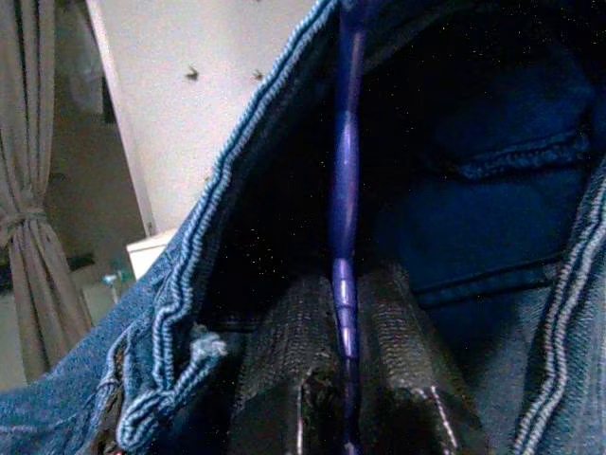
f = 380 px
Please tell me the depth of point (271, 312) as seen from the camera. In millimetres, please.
69 millimetres
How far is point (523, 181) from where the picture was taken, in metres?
0.114 metres
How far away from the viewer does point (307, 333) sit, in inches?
2.5 inches
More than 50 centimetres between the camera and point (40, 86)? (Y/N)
Y
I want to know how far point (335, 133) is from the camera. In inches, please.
3.0 inches
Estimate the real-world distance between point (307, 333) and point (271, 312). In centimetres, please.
0.9 centimetres
